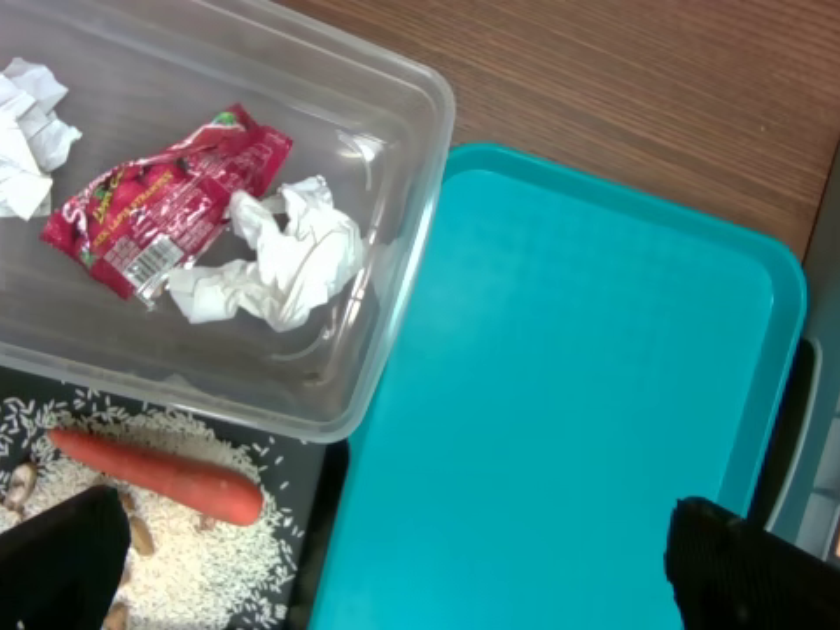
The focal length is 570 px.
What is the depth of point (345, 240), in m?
0.327
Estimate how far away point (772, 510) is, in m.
0.400
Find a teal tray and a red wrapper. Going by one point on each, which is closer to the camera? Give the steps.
Teal tray: pixel (574, 408), depth ≈ 40.1 cm
Red wrapper: pixel (142, 221), depth ≈ 32.3 cm
Compare the depths: 32.3 < 40.1
Closer: red wrapper
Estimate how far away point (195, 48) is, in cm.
33.2
